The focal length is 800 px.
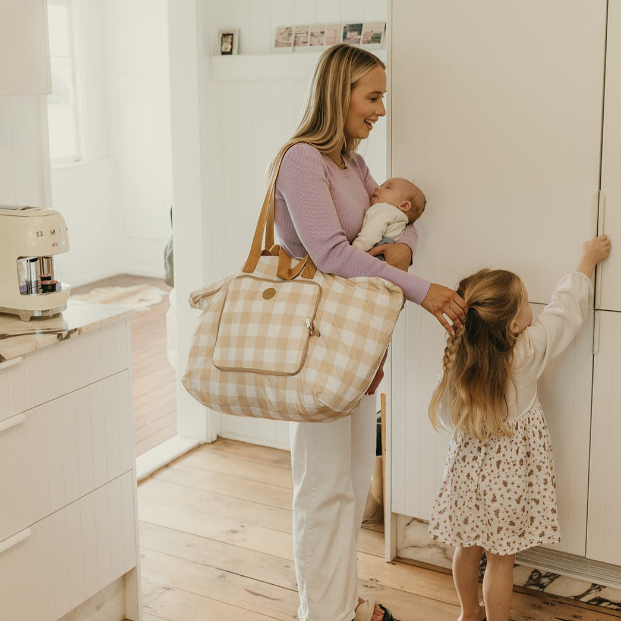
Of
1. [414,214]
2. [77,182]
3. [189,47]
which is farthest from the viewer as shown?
[77,182]

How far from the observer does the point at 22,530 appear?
73.1 inches

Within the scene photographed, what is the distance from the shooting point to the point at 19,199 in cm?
233

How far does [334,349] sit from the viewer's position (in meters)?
1.69

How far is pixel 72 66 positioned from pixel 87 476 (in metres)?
4.86

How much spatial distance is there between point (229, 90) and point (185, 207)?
499 mm

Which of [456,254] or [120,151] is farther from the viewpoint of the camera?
[120,151]

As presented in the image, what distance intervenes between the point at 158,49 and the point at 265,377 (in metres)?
4.91

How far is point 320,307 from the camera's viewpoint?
172 centimetres

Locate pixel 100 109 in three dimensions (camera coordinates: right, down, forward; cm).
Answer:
(-167, -159, 634)

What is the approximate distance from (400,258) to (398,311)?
0.76 feet

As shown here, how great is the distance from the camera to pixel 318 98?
1874 millimetres

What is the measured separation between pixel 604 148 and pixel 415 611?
1.36m

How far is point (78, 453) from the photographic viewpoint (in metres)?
2.02

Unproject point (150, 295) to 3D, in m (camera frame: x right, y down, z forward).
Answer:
(-1.18, -0.11, 5.87)

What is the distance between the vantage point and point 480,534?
205 centimetres

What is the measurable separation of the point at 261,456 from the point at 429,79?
1.74 m

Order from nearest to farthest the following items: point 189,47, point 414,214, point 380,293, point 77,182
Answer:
point 380,293 → point 414,214 → point 189,47 → point 77,182

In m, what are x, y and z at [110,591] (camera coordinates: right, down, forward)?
(-0.56, 0.78, 2.22)

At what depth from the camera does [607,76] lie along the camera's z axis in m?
1.92

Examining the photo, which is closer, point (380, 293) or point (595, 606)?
point (380, 293)

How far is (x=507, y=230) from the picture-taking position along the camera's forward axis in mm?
2137

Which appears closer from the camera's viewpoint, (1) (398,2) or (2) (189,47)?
(1) (398,2)
